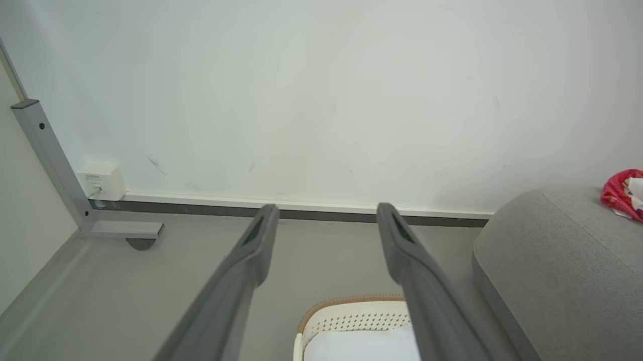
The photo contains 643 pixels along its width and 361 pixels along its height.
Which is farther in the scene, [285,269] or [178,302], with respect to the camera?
[285,269]

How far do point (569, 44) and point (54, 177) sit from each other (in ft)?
3.974

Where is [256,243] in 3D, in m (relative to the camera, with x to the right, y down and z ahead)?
(-0.022, 0.018, 0.084)

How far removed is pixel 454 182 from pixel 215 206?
76.1 centimetres

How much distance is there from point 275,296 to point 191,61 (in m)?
0.577

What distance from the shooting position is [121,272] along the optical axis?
0.589 m

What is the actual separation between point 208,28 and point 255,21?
0.100 metres

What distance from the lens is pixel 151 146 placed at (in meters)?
0.642

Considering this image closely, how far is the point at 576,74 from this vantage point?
595mm

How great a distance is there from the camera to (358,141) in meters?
0.672

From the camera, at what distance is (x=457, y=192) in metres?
0.802

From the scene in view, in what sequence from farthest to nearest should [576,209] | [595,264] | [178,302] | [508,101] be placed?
[508,101] > [178,302] > [576,209] > [595,264]

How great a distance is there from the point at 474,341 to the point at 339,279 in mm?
635

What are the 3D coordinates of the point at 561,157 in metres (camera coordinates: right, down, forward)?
(0.756, -0.108, 0.743)

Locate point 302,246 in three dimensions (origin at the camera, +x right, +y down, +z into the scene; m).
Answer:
(-0.059, 0.165, 0.729)

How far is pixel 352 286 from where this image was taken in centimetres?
64.0

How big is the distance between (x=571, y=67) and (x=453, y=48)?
33.3cm

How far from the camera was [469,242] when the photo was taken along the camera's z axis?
828mm

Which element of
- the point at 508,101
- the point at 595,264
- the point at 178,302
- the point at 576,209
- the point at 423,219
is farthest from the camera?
the point at 423,219

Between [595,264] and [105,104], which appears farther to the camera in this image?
[105,104]

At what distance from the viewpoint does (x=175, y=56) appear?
1.728 feet

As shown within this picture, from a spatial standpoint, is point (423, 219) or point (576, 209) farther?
point (423, 219)

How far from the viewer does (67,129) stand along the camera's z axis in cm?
59.7
